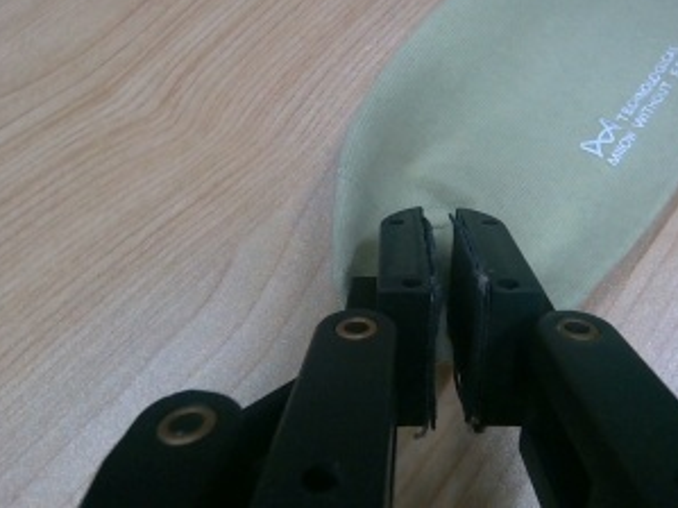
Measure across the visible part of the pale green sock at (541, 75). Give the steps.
Physical size ≈ 7.5 cm
Opposite edges: (450, 0), (676, 185)
Apparent size = sqrt((676 - 450)^2 + (185 - 0)^2) = 292 px
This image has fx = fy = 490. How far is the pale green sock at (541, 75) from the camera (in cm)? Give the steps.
Depth = focal length * physical size / apparent size = 490 * 7.5 / 292 = 12.6 cm
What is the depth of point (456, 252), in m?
0.094
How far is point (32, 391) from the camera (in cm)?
10.5
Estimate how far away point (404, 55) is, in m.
0.122
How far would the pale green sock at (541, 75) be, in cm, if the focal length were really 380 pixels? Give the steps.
Depth = focal length * physical size / apparent size = 380 * 7.5 / 292 = 9.8 cm
